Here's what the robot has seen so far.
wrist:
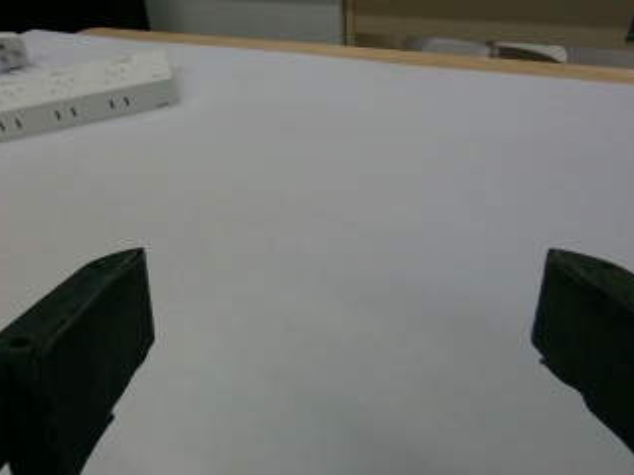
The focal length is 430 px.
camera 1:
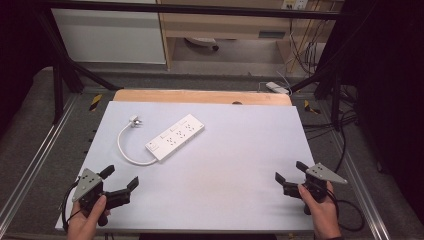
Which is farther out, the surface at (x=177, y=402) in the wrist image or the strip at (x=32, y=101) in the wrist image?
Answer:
The strip at (x=32, y=101) in the wrist image.
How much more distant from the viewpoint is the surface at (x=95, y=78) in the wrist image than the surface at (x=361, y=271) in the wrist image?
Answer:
16.6 cm.
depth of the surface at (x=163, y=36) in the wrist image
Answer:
61.7 cm.
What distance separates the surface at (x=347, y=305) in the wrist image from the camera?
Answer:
19.0 cm.
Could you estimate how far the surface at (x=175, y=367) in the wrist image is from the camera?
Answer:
17.1 cm.
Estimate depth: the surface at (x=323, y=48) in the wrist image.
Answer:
51.9 cm.
